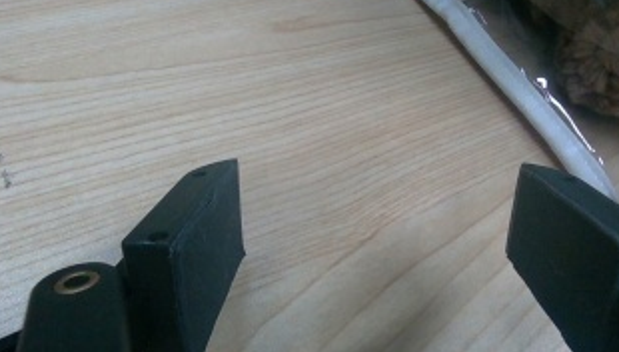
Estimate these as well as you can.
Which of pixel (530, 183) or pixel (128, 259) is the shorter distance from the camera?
pixel (128, 259)
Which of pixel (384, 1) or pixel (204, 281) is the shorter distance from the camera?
pixel (204, 281)
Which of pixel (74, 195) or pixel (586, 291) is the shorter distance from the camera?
pixel (586, 291)
